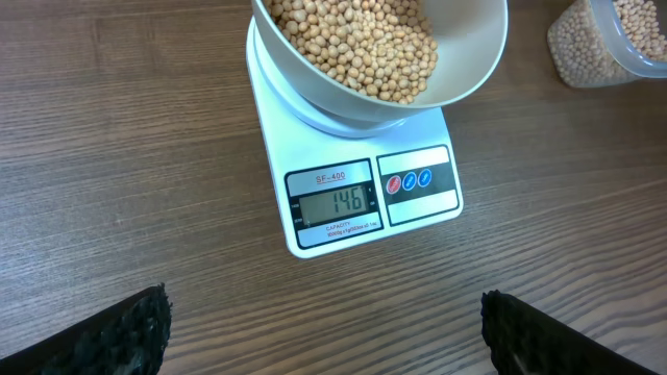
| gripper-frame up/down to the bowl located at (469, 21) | up: 0.074 m |
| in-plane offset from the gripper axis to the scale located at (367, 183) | right: 0.025 m, then down: 0.038 m |
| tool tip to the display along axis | 0.144 m |
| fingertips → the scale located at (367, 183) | 0.168 m |
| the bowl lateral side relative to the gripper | right |
